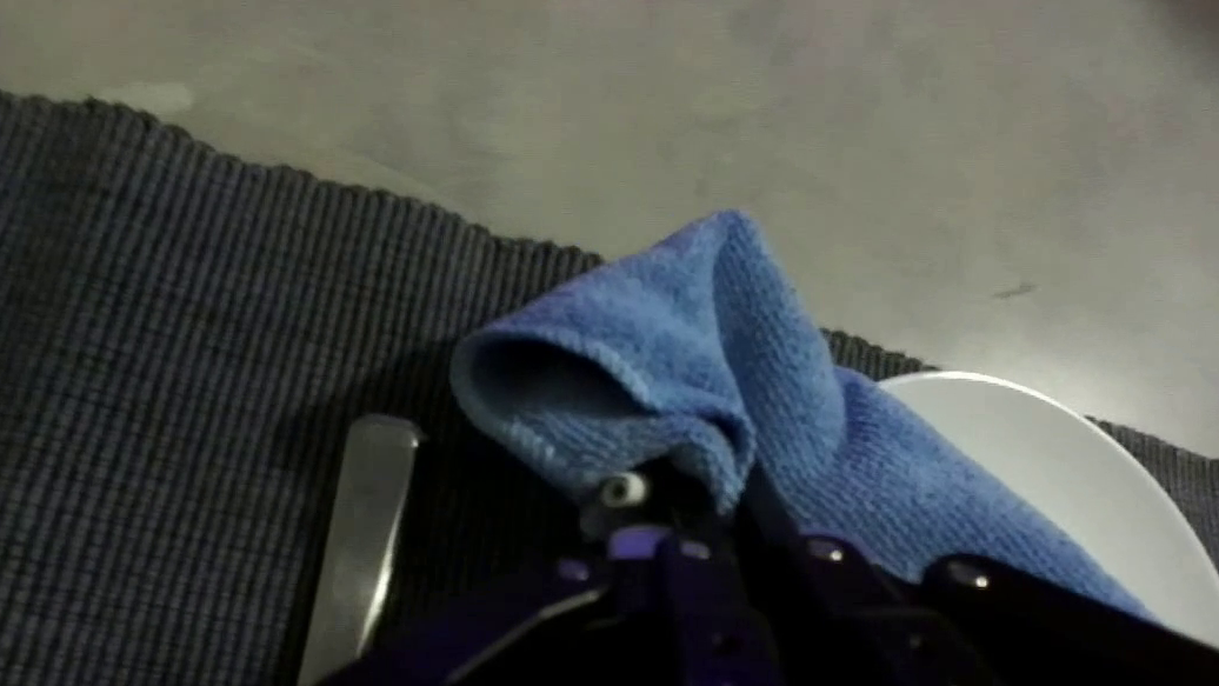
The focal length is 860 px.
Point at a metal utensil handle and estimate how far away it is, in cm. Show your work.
Position in the image: (360, 545)
Endpoints: (324, 549), (394, 564)
Size in the image = sqrt((394 - 324)^2 + (564 - 549)^2) = 72 px
True size ≈ 1.4 cm
Distance = focal length * true size / size in the image = 860 * 1.4 / 72 = 16.7 cm
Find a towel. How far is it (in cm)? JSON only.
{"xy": [784, 379], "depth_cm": 16.3}
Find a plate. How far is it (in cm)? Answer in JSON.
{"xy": [1068, 473], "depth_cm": 21.8}
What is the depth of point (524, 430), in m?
0.158
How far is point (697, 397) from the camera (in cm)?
15.3
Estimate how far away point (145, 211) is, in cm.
17.8
